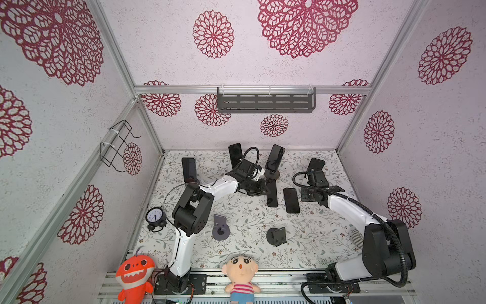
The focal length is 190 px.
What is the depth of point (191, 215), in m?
0.547
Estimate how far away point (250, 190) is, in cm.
85.3
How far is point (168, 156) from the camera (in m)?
1.211
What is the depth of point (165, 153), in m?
1.265
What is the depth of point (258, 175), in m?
0.893
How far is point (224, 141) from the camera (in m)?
1.243
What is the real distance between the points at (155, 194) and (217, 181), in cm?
54.2
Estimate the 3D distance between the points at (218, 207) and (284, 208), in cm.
33.9
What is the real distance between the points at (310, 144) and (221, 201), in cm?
71.2
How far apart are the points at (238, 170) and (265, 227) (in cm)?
32.3
